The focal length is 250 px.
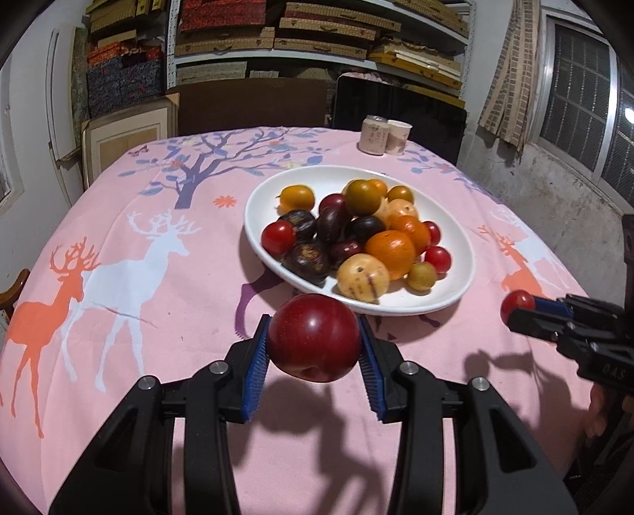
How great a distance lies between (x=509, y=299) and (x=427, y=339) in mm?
80

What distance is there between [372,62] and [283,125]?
681 millimetres

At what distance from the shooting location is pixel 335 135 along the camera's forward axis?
24.05 inches

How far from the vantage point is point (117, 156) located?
36.60 inches

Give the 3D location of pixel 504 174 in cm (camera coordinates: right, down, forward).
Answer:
(124.4, -55.7, 121.9)

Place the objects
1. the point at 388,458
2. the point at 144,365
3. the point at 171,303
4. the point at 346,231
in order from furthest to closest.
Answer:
the point at 346,231 → the point at 171,303 → the point at 144,365 → the point at 388,458

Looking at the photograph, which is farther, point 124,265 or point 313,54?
point 313,54

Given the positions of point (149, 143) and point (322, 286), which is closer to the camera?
point (322, 286)

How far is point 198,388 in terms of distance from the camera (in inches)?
2.49

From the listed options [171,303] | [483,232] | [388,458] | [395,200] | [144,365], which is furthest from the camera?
[483,232]

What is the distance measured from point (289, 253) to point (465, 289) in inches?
6.16

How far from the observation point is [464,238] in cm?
25.5

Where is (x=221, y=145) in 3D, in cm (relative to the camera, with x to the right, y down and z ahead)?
(-21.5, -25.4, 48.9)

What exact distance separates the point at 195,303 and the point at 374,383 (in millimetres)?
163

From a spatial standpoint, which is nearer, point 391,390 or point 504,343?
point 391,390

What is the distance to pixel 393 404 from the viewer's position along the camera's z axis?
0.063 m

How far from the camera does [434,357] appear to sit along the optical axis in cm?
17.4

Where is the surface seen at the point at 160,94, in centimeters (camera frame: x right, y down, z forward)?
(-87.3, -92.6, 94.7)

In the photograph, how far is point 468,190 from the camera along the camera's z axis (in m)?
0.434

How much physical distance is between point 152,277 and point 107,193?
25.6 cm

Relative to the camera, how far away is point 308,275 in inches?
7.39

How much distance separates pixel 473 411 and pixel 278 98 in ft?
4.698

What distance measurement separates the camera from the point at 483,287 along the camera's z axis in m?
0.239
